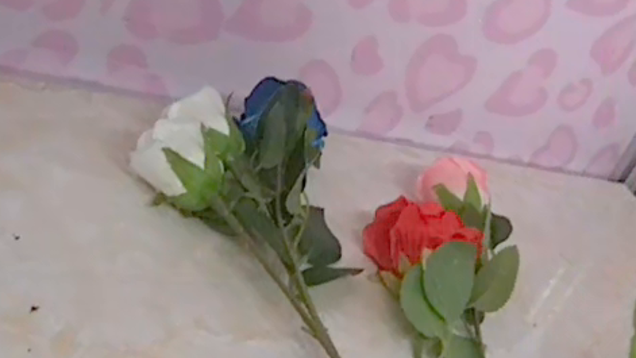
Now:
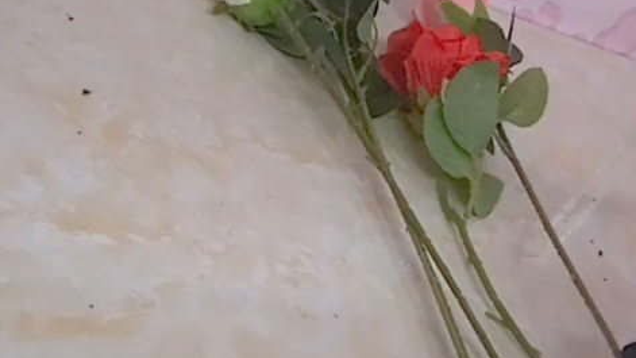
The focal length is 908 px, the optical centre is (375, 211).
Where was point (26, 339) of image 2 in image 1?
out of view
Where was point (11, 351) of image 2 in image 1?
out of view
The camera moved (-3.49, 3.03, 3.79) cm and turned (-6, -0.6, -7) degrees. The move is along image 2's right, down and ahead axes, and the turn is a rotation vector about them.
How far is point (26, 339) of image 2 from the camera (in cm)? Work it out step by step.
Same point in image 1: out of view, so can't triangulate
Estimated depth ≈ 33.7 cm
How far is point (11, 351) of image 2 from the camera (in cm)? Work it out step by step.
Same point in image 1: out of view, so can't triangulate
Estimated depth ≈ 33.2 cm
